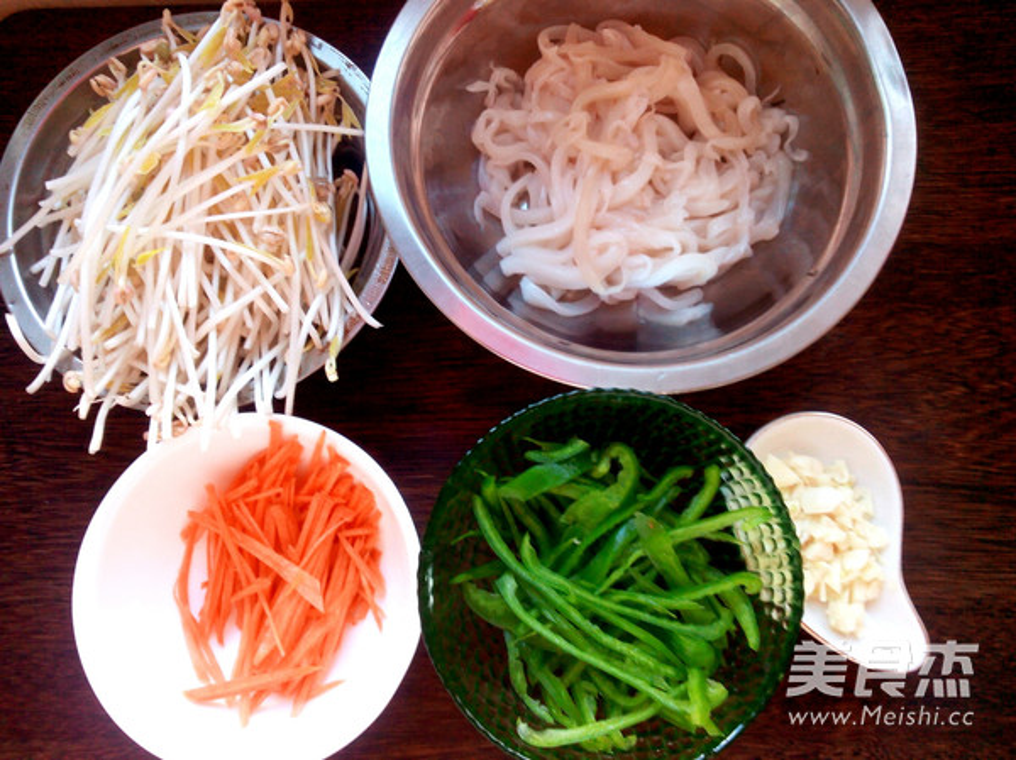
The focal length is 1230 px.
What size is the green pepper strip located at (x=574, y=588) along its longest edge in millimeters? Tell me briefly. 81 mm or so.
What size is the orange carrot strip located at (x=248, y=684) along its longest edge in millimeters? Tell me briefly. 45 mm or so.
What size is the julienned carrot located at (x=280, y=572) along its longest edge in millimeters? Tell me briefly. 101 mm or so.
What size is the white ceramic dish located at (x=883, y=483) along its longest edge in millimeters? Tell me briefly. 94 mm or so.
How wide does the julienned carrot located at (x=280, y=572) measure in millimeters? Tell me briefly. Just about 71 mm.
